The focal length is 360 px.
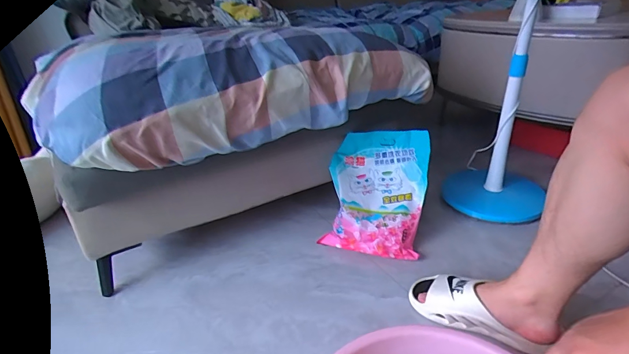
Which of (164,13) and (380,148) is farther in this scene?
(164,13)

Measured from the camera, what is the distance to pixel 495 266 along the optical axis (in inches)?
35.92

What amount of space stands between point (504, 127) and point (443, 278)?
0.515 metres

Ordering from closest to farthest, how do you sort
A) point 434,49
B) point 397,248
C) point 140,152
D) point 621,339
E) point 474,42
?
point 621,339 → point 140,152 → point 397,248 → point 474,42 → point 434,49

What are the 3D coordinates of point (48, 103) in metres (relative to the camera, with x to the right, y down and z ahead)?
(-0.496, -0.138, 0.682)

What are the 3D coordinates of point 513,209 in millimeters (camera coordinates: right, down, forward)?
(576, 95, 1054)

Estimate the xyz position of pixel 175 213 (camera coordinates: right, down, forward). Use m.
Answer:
(-0.311, 0.083, 0.816)

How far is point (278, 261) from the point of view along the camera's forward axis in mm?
935

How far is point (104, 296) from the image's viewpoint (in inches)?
34.03

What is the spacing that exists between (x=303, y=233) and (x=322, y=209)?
0.125 meters

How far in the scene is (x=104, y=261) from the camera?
2.789ft

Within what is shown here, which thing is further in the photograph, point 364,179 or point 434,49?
point 434,49

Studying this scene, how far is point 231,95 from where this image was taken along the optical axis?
0.718 meters

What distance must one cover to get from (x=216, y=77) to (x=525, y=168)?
129.6 centimetres

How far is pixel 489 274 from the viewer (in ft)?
2.961

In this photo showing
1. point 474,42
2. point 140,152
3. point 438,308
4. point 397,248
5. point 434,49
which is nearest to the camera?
point 140,152

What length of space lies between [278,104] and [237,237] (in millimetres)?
437

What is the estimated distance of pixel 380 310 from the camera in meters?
0.768

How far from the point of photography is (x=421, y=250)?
3.068 feet

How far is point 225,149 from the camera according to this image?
0.747 metres

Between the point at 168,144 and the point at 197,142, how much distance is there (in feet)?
0.178

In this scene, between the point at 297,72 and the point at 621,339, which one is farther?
the point at 297,72

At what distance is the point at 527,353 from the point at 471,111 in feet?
4.522
